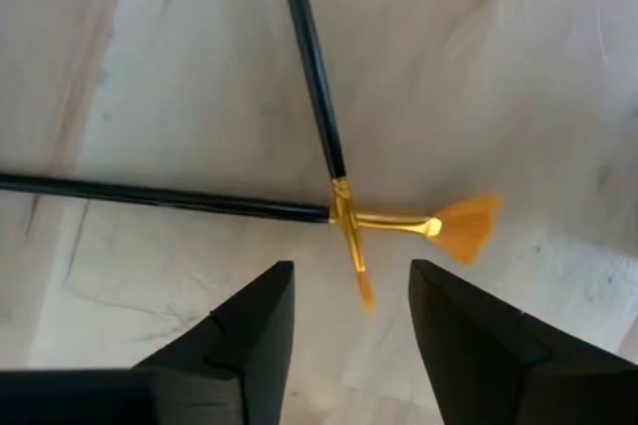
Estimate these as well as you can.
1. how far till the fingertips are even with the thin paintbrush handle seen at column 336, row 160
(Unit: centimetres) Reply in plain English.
1.8 cm from the fingertips.
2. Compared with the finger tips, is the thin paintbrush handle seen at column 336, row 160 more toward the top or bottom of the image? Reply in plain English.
The thin paintbrush handle seen at column 336, row 160 is closer to the top edge than the finger tips.
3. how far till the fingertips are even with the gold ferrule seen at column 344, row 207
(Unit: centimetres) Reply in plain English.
1.6 cm from the fingertips.
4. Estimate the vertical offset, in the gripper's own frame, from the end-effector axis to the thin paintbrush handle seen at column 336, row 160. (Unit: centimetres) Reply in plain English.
You'd move 2.7 cm up.
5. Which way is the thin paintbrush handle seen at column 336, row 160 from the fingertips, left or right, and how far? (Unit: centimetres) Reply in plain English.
I'd say 0.6 cm left.
